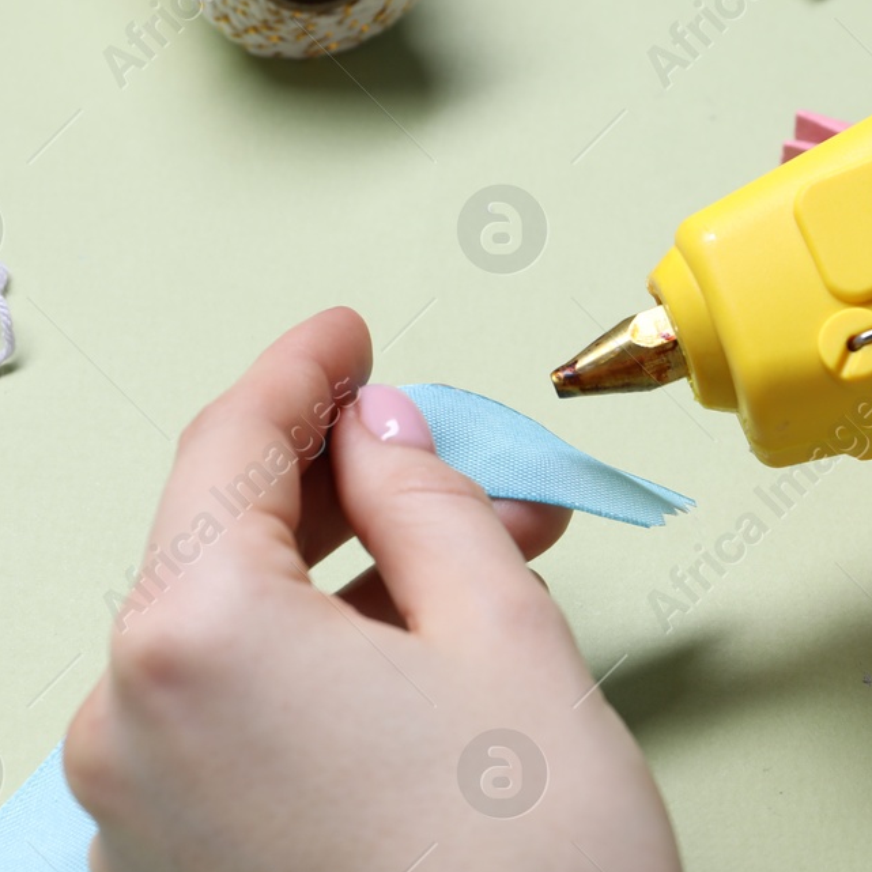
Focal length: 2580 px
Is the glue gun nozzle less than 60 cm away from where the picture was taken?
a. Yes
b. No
a.
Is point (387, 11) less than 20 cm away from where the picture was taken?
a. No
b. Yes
a.
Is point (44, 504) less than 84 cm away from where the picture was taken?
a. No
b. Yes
b.
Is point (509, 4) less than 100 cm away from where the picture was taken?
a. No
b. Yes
b.
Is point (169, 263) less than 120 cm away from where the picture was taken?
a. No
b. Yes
b.
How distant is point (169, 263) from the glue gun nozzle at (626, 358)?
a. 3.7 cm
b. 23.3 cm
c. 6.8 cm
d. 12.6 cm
d.
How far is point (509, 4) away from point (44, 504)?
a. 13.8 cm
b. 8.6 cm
a.
